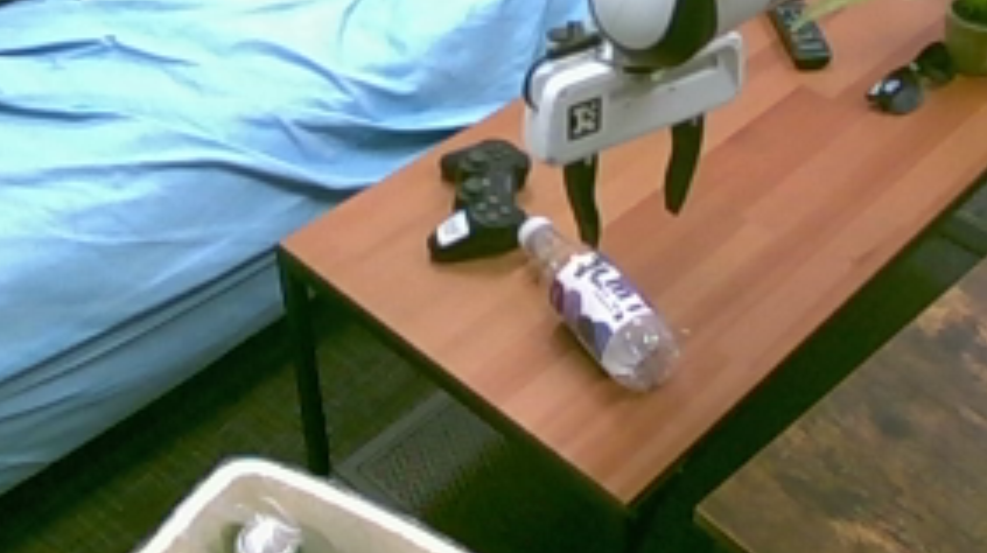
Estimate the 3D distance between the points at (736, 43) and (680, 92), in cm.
6.1
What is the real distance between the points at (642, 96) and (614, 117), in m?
0.03
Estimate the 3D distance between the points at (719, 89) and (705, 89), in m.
0.02
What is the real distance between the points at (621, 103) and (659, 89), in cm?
3.8
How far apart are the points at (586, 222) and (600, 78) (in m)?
0.14
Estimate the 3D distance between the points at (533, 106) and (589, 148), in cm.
5.9
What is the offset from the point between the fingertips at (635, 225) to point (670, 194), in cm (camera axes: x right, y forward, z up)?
3.1, 1.5, 2.5
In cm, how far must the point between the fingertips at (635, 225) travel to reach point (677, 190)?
4.7
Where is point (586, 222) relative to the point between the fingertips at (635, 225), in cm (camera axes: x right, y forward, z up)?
-4.2, -3.6, 0.7
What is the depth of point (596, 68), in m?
1.06
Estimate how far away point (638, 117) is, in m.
1.11
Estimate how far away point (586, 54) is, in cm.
106.8
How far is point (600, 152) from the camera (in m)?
1.11
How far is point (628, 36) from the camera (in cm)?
91.8
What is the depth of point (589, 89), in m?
1.06
